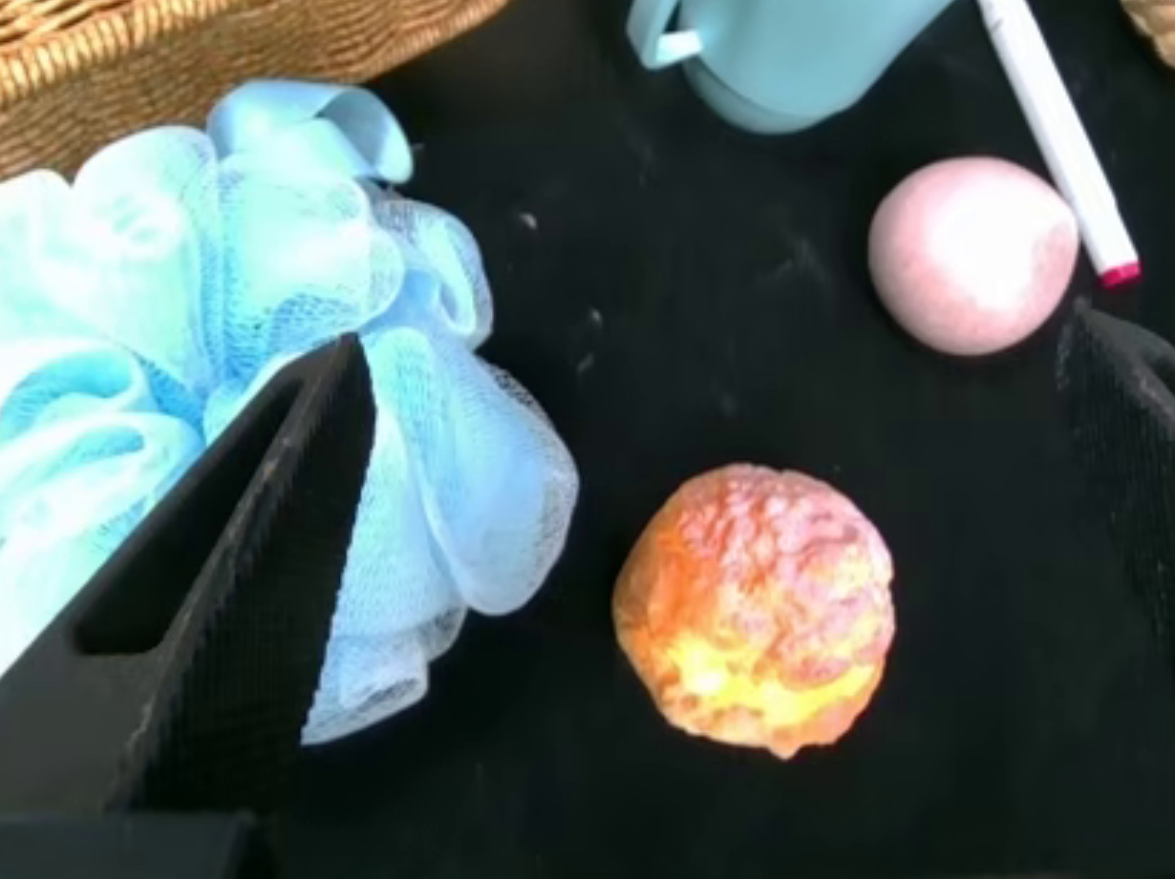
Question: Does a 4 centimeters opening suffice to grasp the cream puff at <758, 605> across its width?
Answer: nope

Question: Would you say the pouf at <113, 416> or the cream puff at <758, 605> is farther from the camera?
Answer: the cream puff

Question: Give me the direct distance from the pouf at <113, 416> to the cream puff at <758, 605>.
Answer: 15 centimeters

